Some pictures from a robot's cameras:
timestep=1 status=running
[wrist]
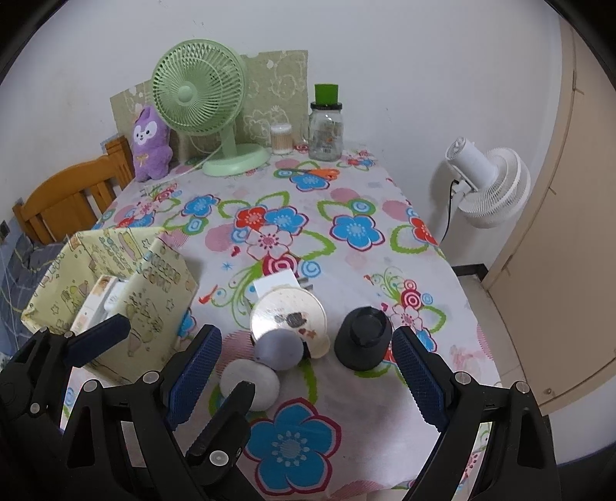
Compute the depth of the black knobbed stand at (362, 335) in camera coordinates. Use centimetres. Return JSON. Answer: {"answer_cm": 22.4}
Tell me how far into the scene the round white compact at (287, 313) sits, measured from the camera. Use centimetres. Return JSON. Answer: {"answer_cm": 22.3}
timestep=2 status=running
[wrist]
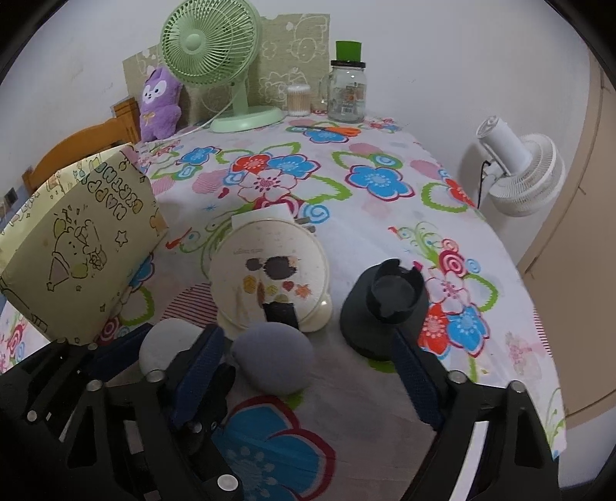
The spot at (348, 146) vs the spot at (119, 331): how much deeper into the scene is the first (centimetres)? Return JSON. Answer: {"answer_cm": 19.4}
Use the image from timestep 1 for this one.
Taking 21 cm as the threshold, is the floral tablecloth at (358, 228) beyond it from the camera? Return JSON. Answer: {"answer": true}
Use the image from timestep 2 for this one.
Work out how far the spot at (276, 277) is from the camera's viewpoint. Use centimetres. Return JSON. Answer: {"answer_cm": 13.9}
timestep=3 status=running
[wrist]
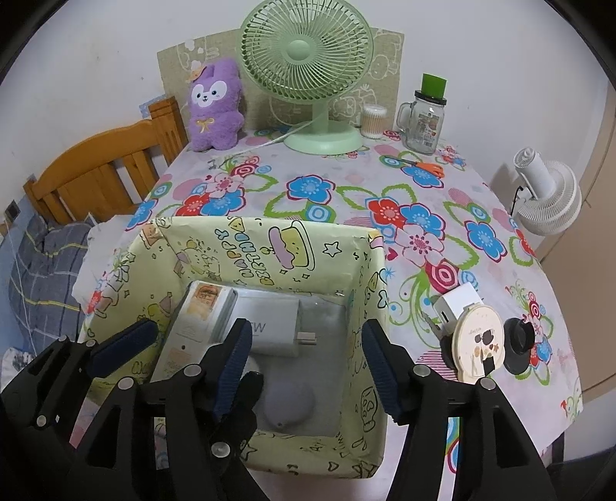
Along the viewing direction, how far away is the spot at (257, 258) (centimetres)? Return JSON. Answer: {"answer_cm": 19.2}
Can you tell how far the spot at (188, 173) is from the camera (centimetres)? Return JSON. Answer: {"answer_cm": 41.1}
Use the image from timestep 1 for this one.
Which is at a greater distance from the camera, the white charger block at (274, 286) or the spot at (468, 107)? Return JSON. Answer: {"answer": "spot at (468, 107)"}
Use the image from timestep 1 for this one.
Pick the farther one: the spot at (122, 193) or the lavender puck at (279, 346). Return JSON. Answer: {"answer": "spot at (122, 193)"}
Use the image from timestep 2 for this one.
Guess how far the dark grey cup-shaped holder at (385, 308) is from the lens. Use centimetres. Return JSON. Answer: {"answer_cm": 13.1}
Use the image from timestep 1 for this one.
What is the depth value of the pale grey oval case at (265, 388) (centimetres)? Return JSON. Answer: {"answer_cm": 18.1}
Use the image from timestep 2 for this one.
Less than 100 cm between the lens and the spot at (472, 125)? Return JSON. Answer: {"answer": true}
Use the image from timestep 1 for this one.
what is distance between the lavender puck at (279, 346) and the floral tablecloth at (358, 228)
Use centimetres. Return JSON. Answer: {"answer_cm": 22.1}
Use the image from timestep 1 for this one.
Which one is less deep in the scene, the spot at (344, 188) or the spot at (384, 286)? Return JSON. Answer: {"answer": "spot at (384, 286)"}
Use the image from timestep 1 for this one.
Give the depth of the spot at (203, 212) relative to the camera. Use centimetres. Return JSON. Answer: {"answer_cm": 39.3}
